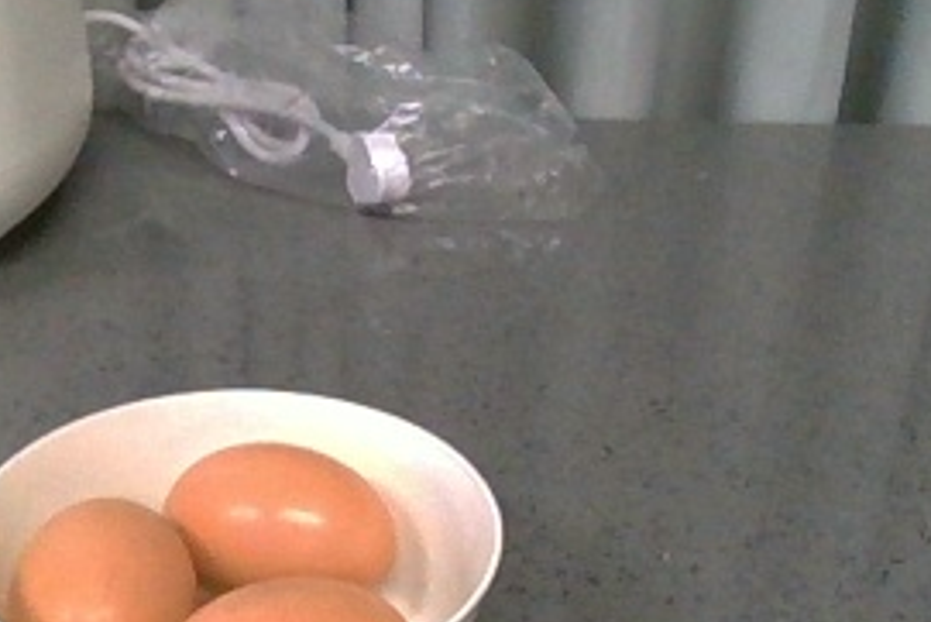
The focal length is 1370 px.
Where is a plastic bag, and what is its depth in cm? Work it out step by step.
Pixel: (300, 111)
Edge pixels: (317, 201), (353, 47)
Span in pixels = sqrt((353 - 317)^2 + (201 - 47)^2) = 158 px
True span ≈ 7.5 cm
Depth = focal length * true span / span in pixels = 1370 * 7.5 / 158 = 65.0 cm
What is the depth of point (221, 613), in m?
0.280
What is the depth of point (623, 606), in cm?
35.3
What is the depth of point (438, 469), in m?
0.325
